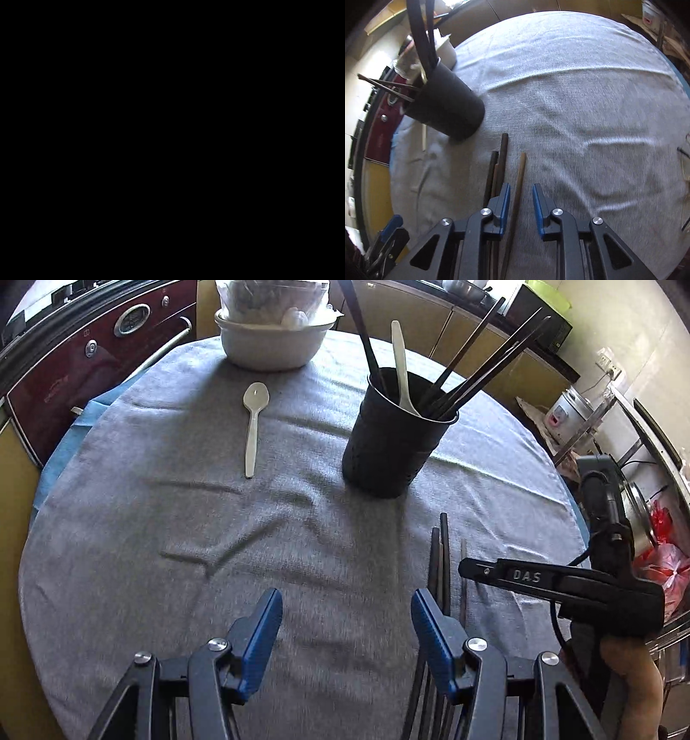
### which of the spot at column 412, row 207 and the brown chopstick near column 520, row 172 does the camera see from farther away
The spot at column 412, row 207.

### Give me the range from the camera to the spot at column 449, row 199. Use millimeters. A rough figure will do.
Roughly 170 mm.

### Along the viewing direction, how far away is the spot at column 543, row 154? Use millimeters. A rough figure will do.
Roughly 139 mm.

